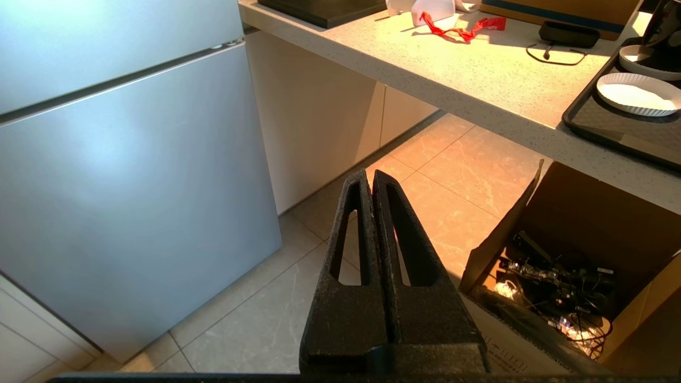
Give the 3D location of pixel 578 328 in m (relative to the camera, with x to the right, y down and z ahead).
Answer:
(0.759, 0.438, 1.086)

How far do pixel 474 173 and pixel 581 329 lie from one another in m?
0.75

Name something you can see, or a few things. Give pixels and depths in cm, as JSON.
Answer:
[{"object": "open cardboard box", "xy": [558, 276], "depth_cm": 104.1}, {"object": "white paper dish", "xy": [636, 95], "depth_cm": 48.9}]

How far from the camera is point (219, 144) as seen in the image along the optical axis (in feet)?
2.83

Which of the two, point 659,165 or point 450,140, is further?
point 450,140

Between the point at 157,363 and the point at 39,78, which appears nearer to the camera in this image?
the point at 39,78

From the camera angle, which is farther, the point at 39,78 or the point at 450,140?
the point at 450,140

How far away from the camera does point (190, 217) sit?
2.997 ft

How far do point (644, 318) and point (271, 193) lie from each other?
3.739 ft

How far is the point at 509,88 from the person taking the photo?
510 millimetres

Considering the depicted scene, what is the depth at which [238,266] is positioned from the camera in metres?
1.16

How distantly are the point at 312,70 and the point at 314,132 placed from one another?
0.744 ft

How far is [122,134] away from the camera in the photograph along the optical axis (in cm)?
68.5

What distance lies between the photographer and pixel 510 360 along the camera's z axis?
879 mm

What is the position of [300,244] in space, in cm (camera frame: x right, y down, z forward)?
(-16.1, 20.1, 132.4)

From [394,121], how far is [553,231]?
78.1cm

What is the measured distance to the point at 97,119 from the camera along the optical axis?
64.0cm

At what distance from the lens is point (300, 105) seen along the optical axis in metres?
1.10
